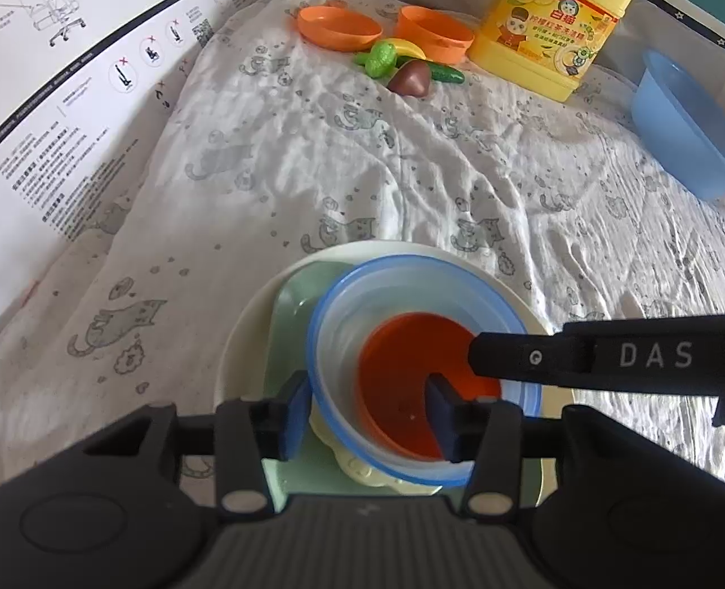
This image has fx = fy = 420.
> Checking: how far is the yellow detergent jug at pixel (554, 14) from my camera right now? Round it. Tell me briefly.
The yellow detergent jug at pixel (554, 14) sits about 36 cm away.
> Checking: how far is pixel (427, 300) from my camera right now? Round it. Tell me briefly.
Pixel (427, 300) sits about 18 cm away.
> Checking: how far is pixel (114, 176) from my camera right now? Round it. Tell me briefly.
Pixel (114, 176) sits about 27 cm away.
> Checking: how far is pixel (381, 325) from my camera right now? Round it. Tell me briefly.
Pixel (381, 325) sits about 17 cm away.
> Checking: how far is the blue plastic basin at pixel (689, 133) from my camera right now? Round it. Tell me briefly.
The blue plastic basin at pixel (689, 133) sits about 39 cm away.
